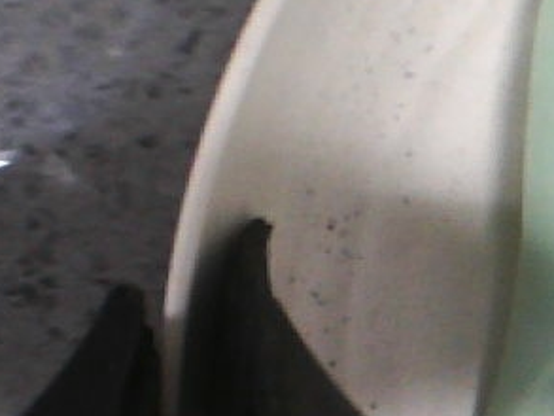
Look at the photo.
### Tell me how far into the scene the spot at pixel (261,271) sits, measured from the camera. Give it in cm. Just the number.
10.9

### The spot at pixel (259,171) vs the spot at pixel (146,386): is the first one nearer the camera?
No.

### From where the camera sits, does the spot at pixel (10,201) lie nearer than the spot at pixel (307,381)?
No.

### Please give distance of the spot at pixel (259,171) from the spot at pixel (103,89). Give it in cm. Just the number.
3.1

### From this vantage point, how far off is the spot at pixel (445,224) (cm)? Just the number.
13.5

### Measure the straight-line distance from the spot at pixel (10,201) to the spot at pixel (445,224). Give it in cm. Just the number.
6.3

